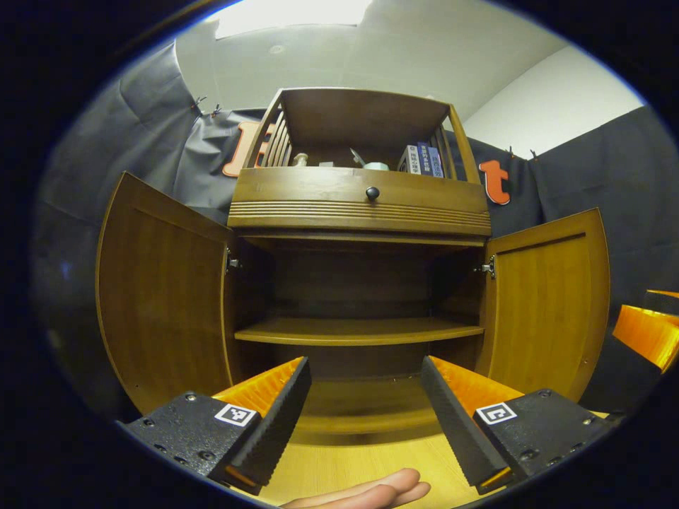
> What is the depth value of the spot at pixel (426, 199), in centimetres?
~41.3 centimetres
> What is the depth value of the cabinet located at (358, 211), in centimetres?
~40.0 centimetres
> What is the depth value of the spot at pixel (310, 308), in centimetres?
~71.7 centimetres
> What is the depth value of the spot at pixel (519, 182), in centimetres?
~85.3 centimetres
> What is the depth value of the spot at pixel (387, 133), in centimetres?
~68.7 centimetres
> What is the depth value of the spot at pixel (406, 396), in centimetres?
~53.1 centimetres
